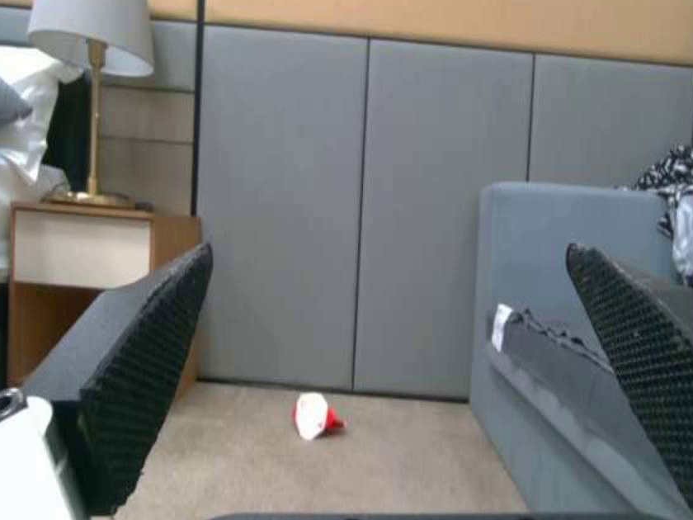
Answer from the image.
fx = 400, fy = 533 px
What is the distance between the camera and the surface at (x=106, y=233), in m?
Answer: Looks like 1.03 m.
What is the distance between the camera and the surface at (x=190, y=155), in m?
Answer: Looks like 1.32 m.
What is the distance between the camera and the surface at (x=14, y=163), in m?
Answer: Looks like 1.04 m.
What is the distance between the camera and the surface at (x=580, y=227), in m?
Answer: Looks like 1.11 m.
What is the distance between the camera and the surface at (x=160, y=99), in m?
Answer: Looks like 1.31 m.
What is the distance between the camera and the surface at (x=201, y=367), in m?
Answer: Looks like 1.38 m.
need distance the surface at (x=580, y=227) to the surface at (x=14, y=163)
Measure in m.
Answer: About 1.52 m apart.
